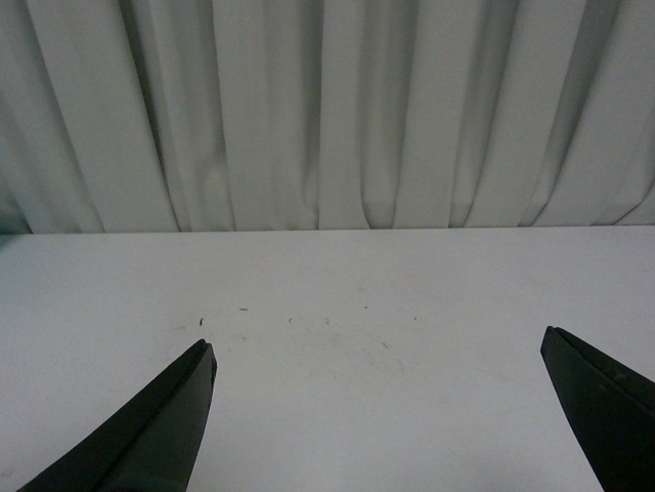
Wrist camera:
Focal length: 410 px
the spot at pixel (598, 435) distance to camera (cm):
8.2
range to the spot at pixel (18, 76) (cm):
51.2
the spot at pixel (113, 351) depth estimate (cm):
47.0
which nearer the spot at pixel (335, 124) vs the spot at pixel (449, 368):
spot at pixel (449, 368)
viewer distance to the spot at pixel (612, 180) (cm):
60.3
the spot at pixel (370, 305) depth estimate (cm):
53.9
